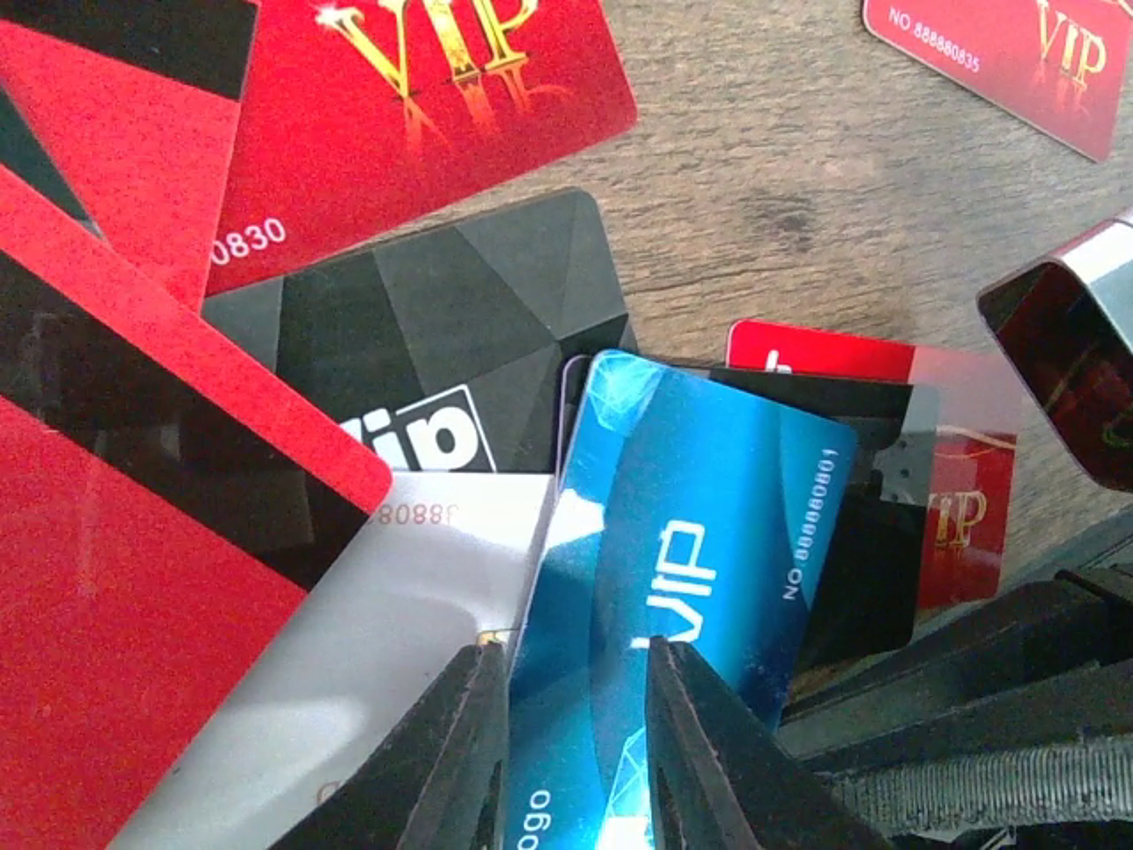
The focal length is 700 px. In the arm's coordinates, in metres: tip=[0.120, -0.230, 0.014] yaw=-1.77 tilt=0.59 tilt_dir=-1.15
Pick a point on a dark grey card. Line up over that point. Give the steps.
Dark grey card: pixel (443, 319)
Going straight down, the gripper lands at: (557, 666)
Offset right in the image ≈ -0.016 m
Offset up in the image ≈ 0.050 m
Image right, in the arm's axes = (cos(yaw), sin(yaw)) = (cos(-1.77), sin(-1.77)) = (-0.198, -0.980)
Image up, in the arm's axes = (-sin(yaw), cos(yaw)) = (0.980, -0.198)
Move = offset right × image right + offset up × image up = -0.016 × (-0.198, -0.980) + 0.050 × (0.980, -0.198) = (0.052, 0.006) m
Target = tip + move = (0.120, -0.230) + (0.052, 0.006) = (0.172, -0.224) m
Length of the move = √(0.052² + 0.006²) = 0.052 m
Lined up before moving (within 0.02 m)? 0.052 ≥ 0.02, so no
